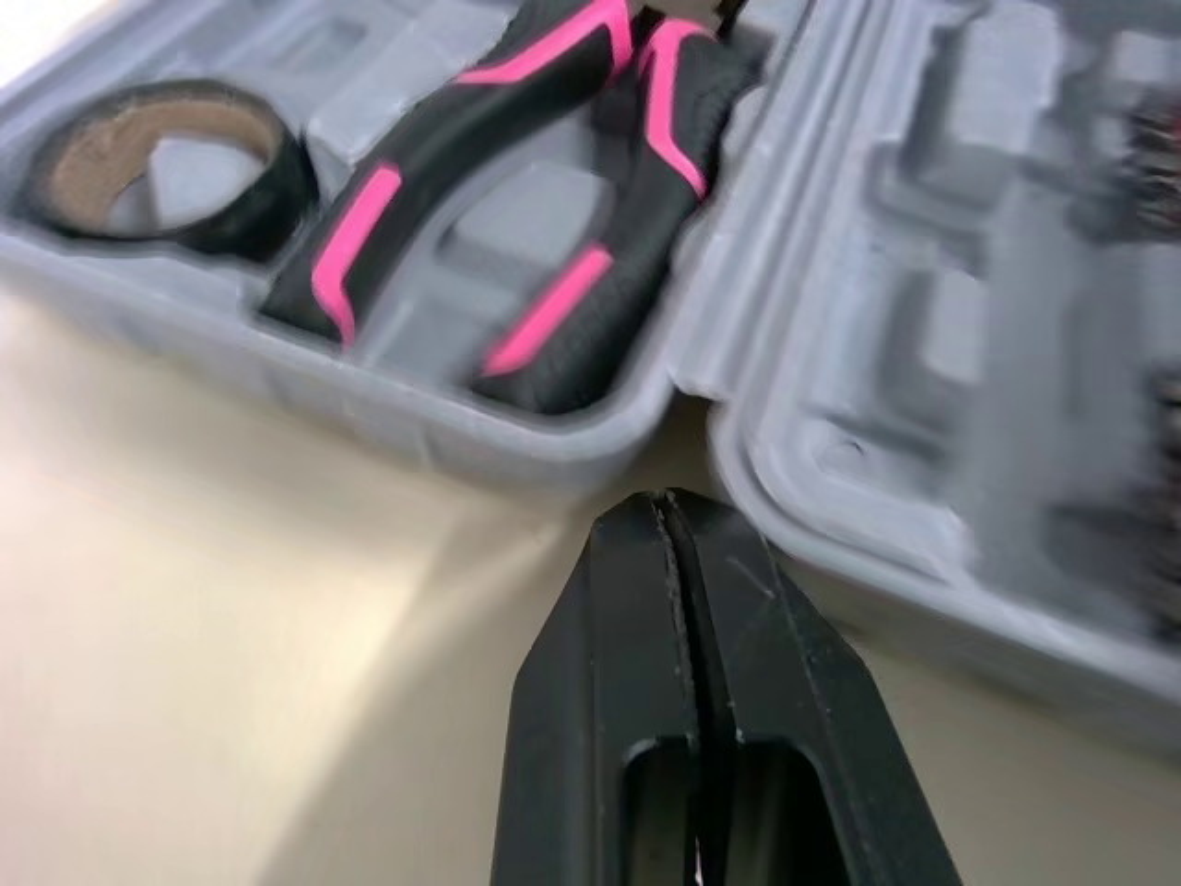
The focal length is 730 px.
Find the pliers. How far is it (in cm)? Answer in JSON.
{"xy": [563, 47], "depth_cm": 13.3}
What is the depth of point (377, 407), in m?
0.092
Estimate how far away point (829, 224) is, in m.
0.118
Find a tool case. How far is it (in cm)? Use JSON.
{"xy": [919, 349], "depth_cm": 11.5}
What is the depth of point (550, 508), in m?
0.101
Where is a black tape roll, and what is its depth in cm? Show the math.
Position in the image: (87, 161)
Edges: (41, 146), (314, 180)
Size in pixels = sqrt((314 - 41)^2 + (180 - 146)^2) = 275 px
Physical size: about 4.8 cm
Distance from the camera = focal length * physical size / size in pixels = 730 * 4.8 / 275 = 12.7 cm
